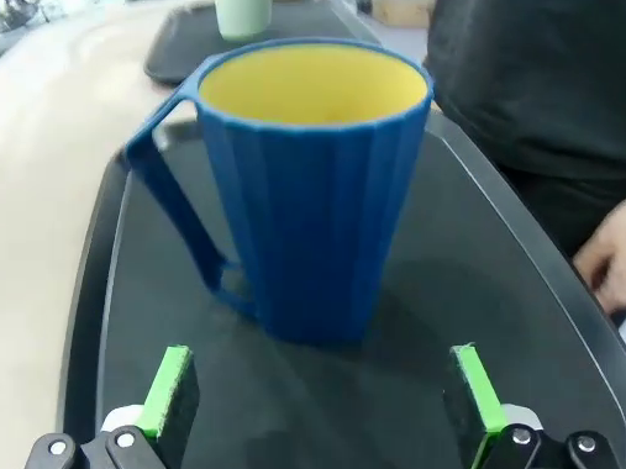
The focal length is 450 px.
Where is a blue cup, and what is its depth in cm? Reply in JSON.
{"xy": [313, 180], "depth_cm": 13.1}
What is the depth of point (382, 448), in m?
0.172
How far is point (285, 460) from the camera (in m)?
0.168
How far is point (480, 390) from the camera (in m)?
0.106
